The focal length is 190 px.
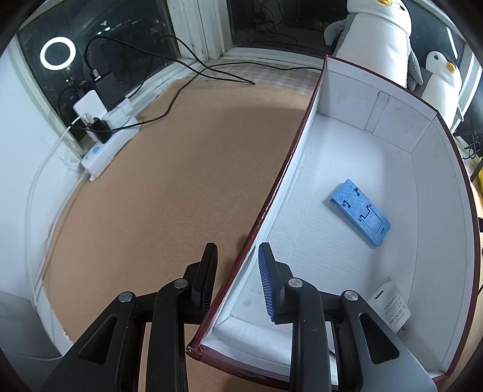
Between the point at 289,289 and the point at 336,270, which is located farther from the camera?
the point at 336,270

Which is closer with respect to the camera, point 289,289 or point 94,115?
point 289,289

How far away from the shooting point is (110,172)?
23.7cm

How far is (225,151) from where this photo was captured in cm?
22.7

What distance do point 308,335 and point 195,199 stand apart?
0.173 m

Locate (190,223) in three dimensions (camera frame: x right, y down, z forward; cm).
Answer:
(-4.9, 2.4, 18.5)

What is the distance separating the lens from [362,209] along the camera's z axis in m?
0.165

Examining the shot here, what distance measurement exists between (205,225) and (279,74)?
357 mm

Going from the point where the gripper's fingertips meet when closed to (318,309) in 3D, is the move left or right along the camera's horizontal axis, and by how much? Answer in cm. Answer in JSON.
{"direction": "right", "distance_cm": 3.2}

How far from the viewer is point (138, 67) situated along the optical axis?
0.301 m

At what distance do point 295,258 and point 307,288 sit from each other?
89mm

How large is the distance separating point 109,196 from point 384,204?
35.7 cm

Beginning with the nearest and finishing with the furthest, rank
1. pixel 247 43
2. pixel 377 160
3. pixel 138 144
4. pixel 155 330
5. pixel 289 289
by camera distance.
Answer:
pixel 155 330
pixel 289 289
pixel 377 160
pixel 138 144
pixel 247 43

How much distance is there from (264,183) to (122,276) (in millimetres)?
189

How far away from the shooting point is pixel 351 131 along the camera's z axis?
0.752 ft

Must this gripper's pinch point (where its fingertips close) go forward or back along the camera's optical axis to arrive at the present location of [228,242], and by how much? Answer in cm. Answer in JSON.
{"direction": "forward", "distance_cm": 4.2}

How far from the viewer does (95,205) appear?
210mm

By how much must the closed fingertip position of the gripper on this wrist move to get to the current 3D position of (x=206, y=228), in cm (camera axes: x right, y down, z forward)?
(-3.1, -0.8, 5.1)

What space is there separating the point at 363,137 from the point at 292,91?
0.158 meters

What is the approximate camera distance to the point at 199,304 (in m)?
0.070

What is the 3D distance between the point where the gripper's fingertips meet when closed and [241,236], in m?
0.044

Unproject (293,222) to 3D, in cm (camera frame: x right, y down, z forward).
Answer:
(5.3, 2.1, 17.4)

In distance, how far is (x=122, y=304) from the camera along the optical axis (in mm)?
60

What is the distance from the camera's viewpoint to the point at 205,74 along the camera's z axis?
357 mm

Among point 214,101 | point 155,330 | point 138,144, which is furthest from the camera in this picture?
point 214,101

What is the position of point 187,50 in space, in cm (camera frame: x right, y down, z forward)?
(-14.1, -41.7, 37.5)
